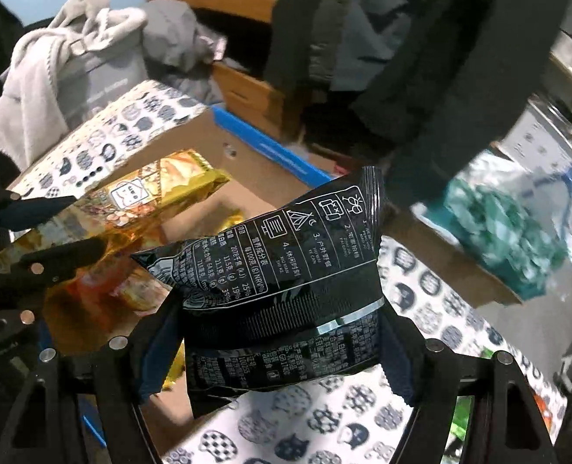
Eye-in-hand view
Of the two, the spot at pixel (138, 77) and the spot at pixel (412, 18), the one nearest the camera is the spot at pixel (412, 18).
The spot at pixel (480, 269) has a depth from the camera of 42.9 centimeters.
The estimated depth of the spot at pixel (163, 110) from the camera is 42.3 centimeters.
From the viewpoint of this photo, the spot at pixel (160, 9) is 51.4 centimeters away.
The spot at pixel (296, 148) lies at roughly 88.0 centimeters from the camera.
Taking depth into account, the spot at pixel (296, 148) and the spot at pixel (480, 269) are 67.5 centimeters apart.
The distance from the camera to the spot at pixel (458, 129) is 31.8 centimeters.
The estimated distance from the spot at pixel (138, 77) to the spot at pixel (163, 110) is 14.3 centimeters.
